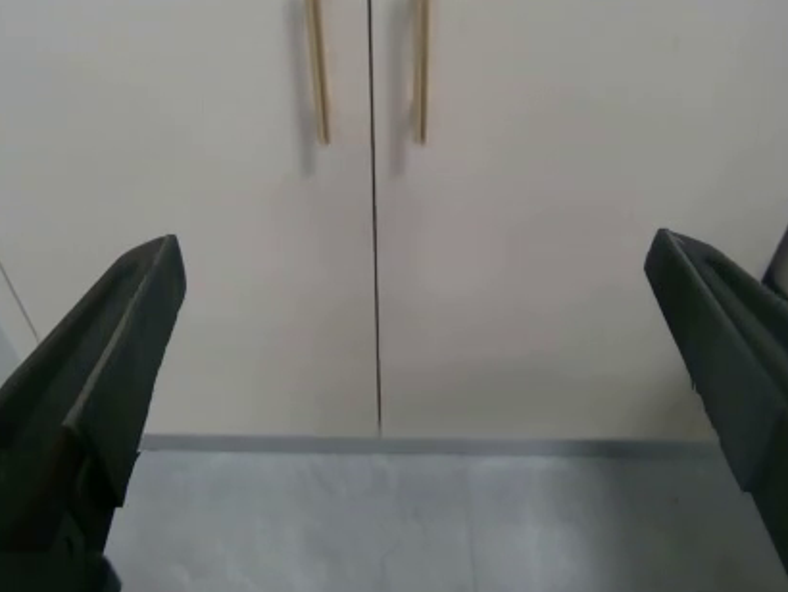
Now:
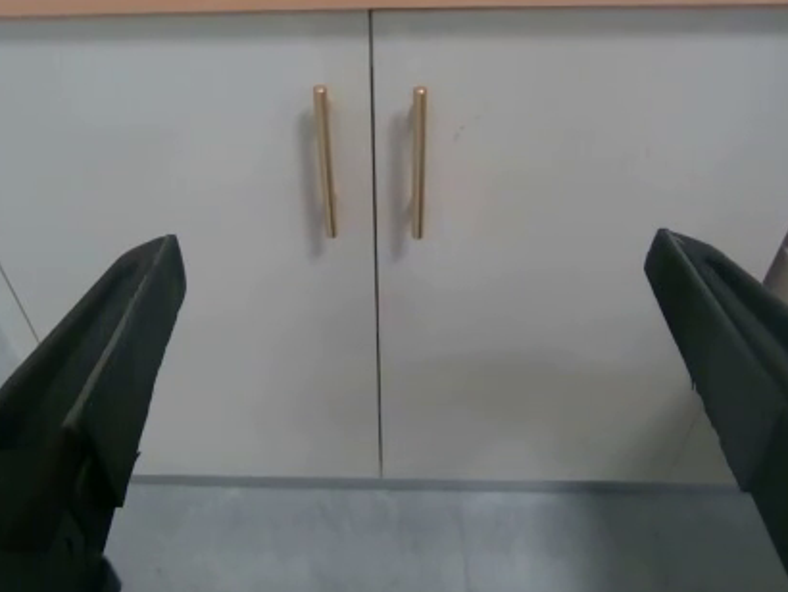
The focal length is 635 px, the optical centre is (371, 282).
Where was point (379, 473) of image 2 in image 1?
[378, 433]
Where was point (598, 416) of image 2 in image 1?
[614, 363]
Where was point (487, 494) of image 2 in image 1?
[492, 460]
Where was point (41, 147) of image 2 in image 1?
[0, 39]
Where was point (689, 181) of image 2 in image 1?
[720, 78]
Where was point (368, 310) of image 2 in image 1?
[365, 238]
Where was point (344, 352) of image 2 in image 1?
[340, 289]
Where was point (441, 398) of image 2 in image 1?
[444, 344]
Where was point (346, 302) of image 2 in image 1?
[341, 229]
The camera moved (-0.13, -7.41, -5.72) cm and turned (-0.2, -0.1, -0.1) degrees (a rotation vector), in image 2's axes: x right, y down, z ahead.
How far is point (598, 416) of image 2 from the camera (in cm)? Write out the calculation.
Same point in image 1: (614, 363)
Lens distortion: small
With the camera's turn undone = (614, 363) rotated by (0.2, 0.1, 0.1) degrees = (615, 361)
Disparity in y = 361 − 416 = -55 px
Pixels from centre = 361 − 282 = 79 px
Depth = (focal length × move down − pixels from centre × move ahead) ÷ disparity = (635 × (-7.41) − 79 × (-5.72)) ÷ (-55) = (-4705.35 − (-451.88)) ÷ (-55) = -4253.47 ÷ (-55) = 77.3 cm
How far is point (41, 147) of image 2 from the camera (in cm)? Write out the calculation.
Same point in image 1: (0, 39)
Lens distortion: small
With the camera's turn undone = (0, 39) rotated by (0.2, 0.1, 0.1) degrees = (1, 36)
Disparity in y = 36 − 147 = -111 px
Pixels from centre = 36 − 282 = -246 px
Depth = (focal length × move down − pixels from centre × move ahead) ÷ disparity = (635 × (-7.41) − (-246) × (-5.72)) ÷ (-111) = (-4705.35 − 1407.12) ÷ (-111) = -6112.47 ÷ (-111) = 55.1 cm
